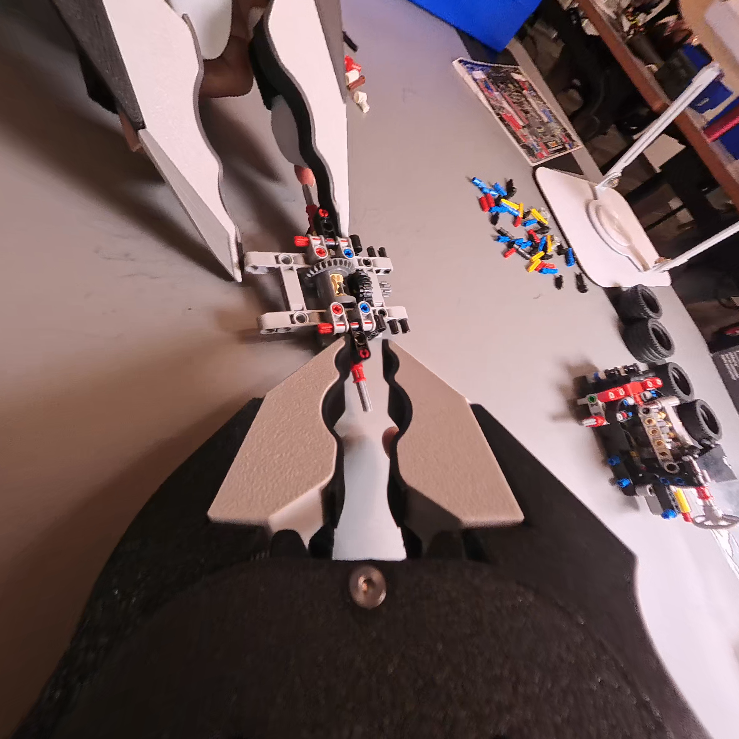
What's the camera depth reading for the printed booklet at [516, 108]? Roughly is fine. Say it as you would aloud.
Forty-two centimetres
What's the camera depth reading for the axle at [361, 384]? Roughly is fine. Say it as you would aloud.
Sixteen centimetres
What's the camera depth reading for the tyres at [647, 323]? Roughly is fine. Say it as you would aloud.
Thirty-one centimetres
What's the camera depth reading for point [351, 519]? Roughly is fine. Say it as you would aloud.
Fifteen centimetres
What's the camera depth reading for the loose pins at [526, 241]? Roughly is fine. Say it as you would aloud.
Thirty centimetres
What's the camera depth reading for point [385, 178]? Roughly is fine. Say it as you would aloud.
Twenty-five centimetres
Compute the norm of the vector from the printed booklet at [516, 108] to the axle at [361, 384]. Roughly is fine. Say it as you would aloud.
Forty-nine centimetres
